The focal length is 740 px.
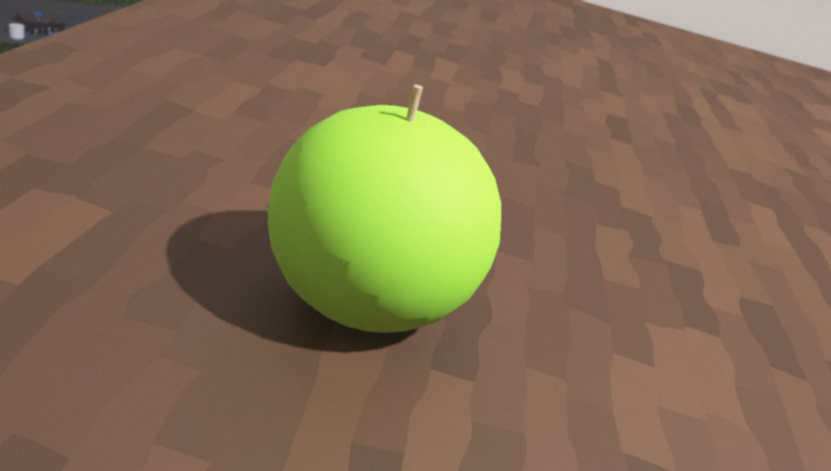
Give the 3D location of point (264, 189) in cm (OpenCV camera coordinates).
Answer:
(-5.9, -1.8, 28.9)

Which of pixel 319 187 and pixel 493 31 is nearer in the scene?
pixel 319 187

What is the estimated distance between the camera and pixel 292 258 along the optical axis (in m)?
0.20

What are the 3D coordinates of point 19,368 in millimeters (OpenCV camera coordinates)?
(-98, 33, 183)

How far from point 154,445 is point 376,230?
2.91 inches

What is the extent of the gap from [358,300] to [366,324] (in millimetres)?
12

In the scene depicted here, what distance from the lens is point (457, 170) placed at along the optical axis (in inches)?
7.89

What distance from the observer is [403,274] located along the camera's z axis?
194 mm

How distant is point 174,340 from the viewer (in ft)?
0.67

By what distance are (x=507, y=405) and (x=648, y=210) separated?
18.3 cm

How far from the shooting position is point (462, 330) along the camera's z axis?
24.1 cm

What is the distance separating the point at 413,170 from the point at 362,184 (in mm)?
14

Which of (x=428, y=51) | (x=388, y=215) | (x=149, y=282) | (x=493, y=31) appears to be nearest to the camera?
(x=388, y=215)

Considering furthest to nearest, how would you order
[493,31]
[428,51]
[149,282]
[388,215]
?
[493,31]
[428,51]
[149,282]
[388,215]

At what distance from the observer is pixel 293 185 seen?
0.20 metres

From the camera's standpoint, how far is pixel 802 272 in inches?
13.52

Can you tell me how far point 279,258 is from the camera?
0.21 meters

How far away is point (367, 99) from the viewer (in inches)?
15.83

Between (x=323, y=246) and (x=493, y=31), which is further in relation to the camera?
(x=493, y=31)

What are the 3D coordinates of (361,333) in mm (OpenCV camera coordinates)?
(-17, 30, 227)

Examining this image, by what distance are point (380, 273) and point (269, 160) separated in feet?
0.45

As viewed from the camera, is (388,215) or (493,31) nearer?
(388,215)

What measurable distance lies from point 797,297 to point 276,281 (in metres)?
0.23
